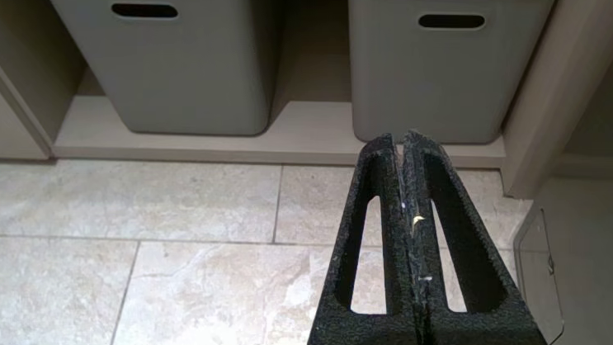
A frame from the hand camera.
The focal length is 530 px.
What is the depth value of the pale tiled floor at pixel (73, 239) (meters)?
0.822
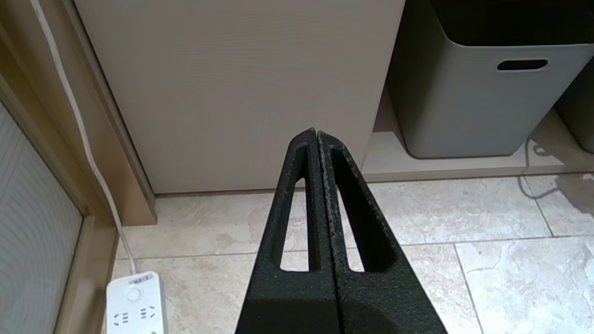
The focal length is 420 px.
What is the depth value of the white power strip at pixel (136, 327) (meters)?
0.672
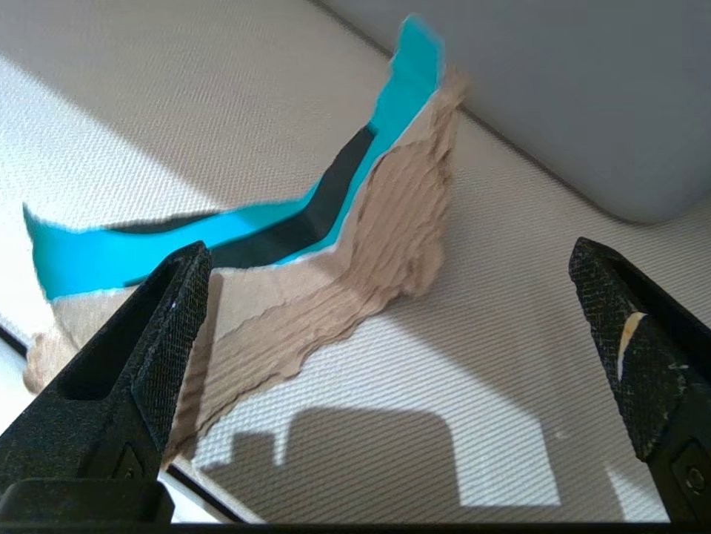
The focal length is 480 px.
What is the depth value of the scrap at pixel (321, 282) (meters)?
0.139
